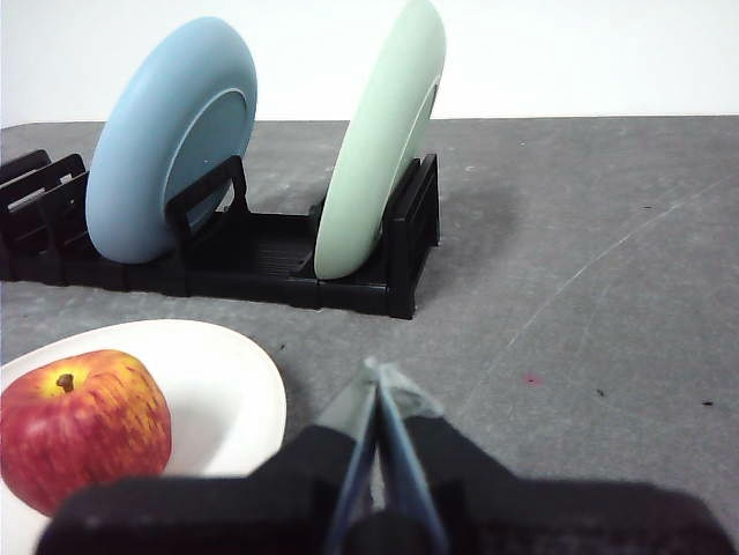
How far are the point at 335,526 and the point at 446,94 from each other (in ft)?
2.397

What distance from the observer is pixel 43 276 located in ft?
1.436

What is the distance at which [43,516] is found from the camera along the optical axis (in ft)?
0.814

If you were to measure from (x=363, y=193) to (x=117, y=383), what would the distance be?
0.155 m

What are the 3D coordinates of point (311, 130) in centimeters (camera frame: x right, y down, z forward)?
(-9.9, -21.2, 76.0)

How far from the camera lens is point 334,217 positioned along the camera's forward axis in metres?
0.299

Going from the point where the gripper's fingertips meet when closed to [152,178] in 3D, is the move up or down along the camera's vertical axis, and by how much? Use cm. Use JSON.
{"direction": "up", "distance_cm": 8.9}

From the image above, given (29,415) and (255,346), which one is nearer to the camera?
(29,415)

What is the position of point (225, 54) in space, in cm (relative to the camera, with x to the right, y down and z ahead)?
(-10.3, -14.9, 35.3)

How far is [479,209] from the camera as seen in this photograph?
0.495m

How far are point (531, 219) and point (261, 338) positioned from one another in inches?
10.40

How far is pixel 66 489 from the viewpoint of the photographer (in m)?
0.215

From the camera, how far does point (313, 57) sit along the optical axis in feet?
2.468

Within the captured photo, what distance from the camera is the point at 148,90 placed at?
30.5 cm

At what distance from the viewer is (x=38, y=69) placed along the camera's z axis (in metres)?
0.869

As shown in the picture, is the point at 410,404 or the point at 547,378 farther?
the point at 547,378

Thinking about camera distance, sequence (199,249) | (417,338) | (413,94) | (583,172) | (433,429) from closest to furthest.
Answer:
(433,429) → (413,94) → (417,338) → (199,249) → (583,172)

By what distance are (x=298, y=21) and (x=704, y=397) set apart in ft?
2.232

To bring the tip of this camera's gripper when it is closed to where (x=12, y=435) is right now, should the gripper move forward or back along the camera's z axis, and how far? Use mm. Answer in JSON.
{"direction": "forward", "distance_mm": 76}

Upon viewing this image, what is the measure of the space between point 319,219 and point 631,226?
270mm

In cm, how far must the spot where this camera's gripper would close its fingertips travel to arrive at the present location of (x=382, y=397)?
2.4

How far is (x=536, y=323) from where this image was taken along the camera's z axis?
0.345 meters

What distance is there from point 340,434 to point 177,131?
296 millimetres

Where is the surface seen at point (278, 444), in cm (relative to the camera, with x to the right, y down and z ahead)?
(-4.9, 8.3, 25.8)

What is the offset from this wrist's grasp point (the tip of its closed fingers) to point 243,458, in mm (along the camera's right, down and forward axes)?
(-69, 67, 133)

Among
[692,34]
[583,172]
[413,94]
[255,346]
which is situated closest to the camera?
[413,94]

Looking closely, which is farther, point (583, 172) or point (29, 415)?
point (583, 172)
